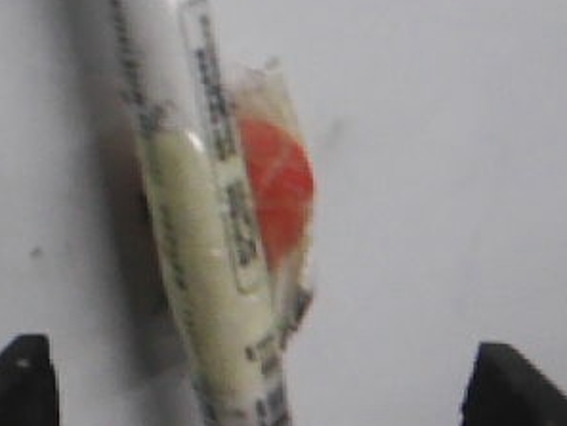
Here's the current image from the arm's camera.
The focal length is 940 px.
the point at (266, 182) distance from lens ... 15cm
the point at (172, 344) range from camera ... 17cm
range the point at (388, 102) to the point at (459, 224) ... 4cm
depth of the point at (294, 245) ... 16cm
